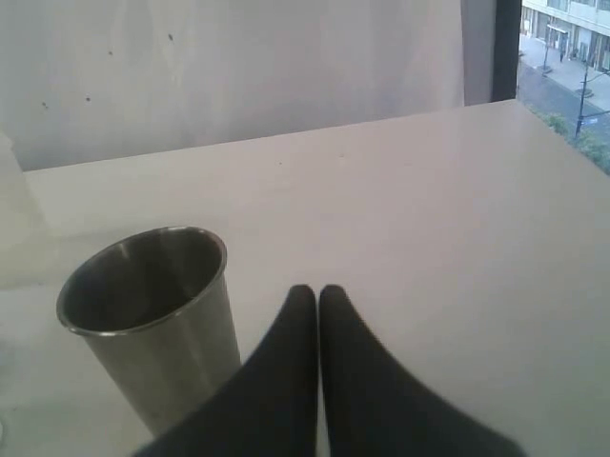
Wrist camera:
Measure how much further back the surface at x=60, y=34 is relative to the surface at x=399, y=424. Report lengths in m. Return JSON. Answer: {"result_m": 0.687}
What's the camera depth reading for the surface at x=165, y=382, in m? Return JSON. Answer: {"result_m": 0.250}
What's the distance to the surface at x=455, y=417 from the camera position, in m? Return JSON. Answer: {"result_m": 0.063}
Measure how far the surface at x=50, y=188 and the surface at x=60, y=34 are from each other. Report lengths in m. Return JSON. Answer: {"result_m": 0.249}
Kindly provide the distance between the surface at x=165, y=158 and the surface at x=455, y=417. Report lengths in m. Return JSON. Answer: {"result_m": 0.737}
